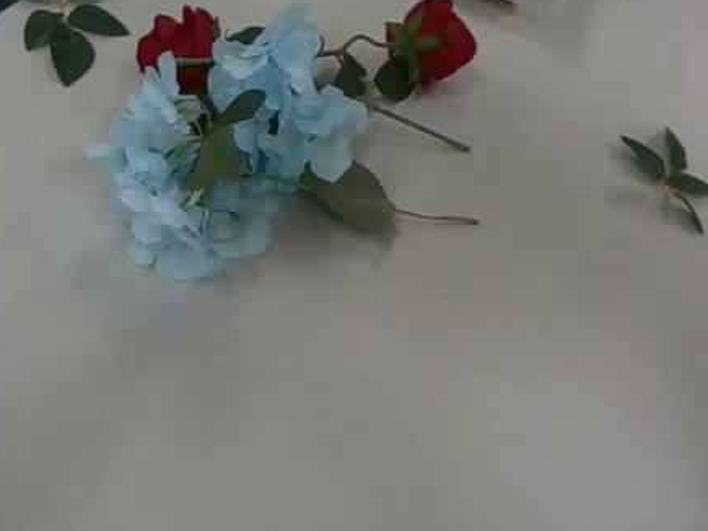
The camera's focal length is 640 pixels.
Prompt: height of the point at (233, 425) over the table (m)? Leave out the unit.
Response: 0.000

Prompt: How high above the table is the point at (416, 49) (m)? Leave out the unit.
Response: 0.043

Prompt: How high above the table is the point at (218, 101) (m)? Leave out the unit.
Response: 0.066

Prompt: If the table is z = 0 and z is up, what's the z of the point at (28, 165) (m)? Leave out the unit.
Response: 0.000

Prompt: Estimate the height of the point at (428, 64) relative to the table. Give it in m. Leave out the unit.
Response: 0.028

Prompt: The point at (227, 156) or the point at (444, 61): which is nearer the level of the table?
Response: point at (444, 61)

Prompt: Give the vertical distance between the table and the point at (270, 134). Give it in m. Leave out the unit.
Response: 0.060

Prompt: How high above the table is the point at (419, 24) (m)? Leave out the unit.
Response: 0.057

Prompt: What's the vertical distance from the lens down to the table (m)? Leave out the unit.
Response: 0.390

